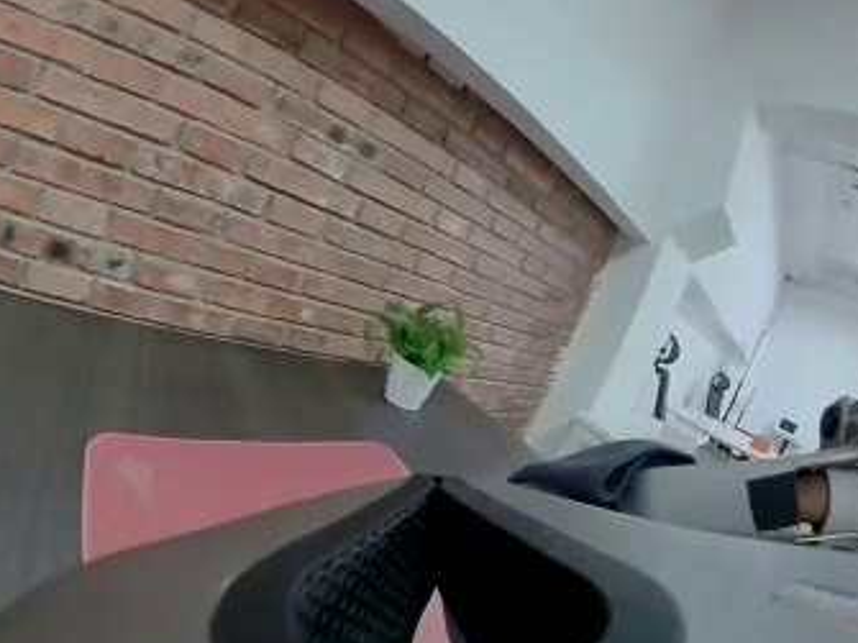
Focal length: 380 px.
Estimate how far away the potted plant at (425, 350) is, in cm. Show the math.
Real span ~ 17.4 cm
Opposite edges: (422, 306), (428, 393)
Span in pixels = sqrt((428 - 422)**2 + (393 - 306)**2) = 87 px
Depth = focal length * real span / span in pixels = 380 * 17.4 / 87 = 76.0 cm
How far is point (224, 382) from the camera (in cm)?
54.6
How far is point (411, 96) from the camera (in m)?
0.757
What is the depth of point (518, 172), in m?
1.005
